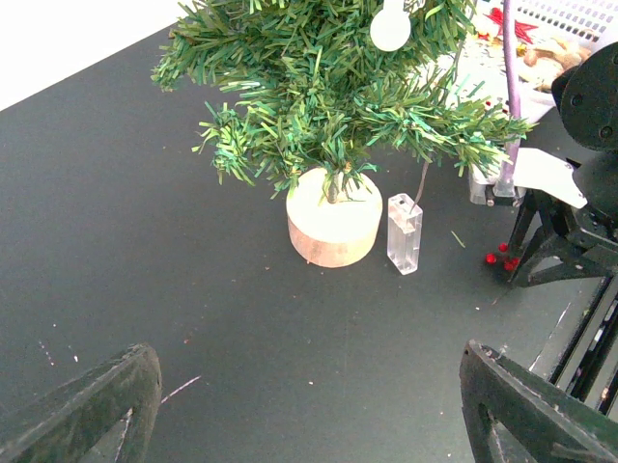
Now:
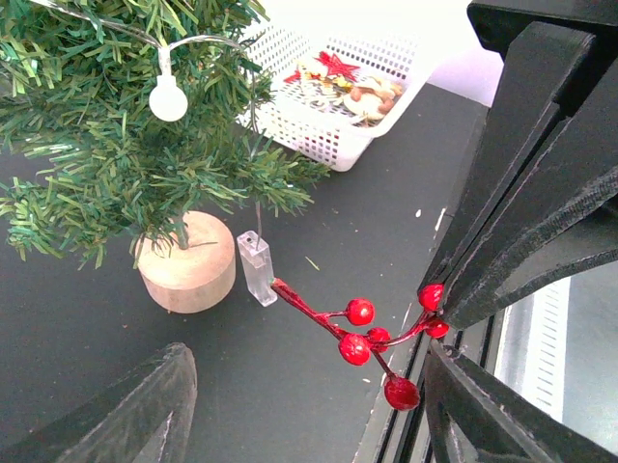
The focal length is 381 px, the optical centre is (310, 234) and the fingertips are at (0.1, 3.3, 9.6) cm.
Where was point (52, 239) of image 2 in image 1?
[247, 167]
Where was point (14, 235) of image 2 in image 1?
[219, 158]
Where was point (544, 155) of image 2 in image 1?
out of view
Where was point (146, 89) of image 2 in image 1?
[348, 23]
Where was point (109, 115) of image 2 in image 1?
[305, 50]
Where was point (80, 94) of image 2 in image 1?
[288, 24]
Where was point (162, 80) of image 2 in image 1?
[388, 4]
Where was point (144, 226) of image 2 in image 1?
[344, 162]
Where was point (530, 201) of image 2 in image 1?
out of view
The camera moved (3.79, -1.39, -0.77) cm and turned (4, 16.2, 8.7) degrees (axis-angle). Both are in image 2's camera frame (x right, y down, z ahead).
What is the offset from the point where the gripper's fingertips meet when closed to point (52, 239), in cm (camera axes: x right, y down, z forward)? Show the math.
In image 1: (247, 167)
Lens distortion: small
With the camera's turn undone = (247, 167) rotated by (-4, -16.2, -8.7) degrees = (121, 209)
Parallax in x = 121 - 52 = 69 px
Pixels from centre = 121 - 310 = -189 px
Depth = (focal length × move right - pixels from centre × move ahead) / parallax = (381 × 3.79 - (-189) × (-0.77)) / 69 = (1443.99 - 145.53) / 69 = 1298.46 / 69 = 18.8 cm
Right of the camera = (x - centre x) × depth / focal length = (52 - 310) × 18.8 / 381 = -12.7 cm
Down from the camera = (y - centre y) × depth / focal length = (239 - 234) × 18.8 / 381 = 0.2 cm
Offset = (right, down, depth) - fingertips = (-12.7, 0.2, 18.8) - (0.1, 3.3, 9.6) = (-12.8, -3.1, 9.2) cm
Would the fingertips close on that exact spot? no
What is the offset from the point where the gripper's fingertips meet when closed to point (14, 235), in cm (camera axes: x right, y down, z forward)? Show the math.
In image 1: (219, 158)
Lens distortion: small
With the camera's turn undone = (219, 158) rotated by (-4, -16.2, -8.7) degrees = (85, 203)
Parallax in x = 85 - 14 = 71 px
Pixels from centre = 85 - 310 = -225 px
Depth = (focal length × move right - pixels from centre × move ahead) / parallax = (381 × 3.79 - (-225) × (-0.77)) / 71 = (1443.99 - 173.25) / 71 = 1270.74 / 71 = 17.9 cm
Right of the camera ≈ -14.1 cm
Down from the camera ≈ 0.1 cm
Offset = (right, down, depth) - fingertips = (-14.1, 0.1, 17.9) - (0.1, 3.3, 9.6) = (-14.2, -3.2, 8.3) cm
Would the fingertips close on that exact spot? no
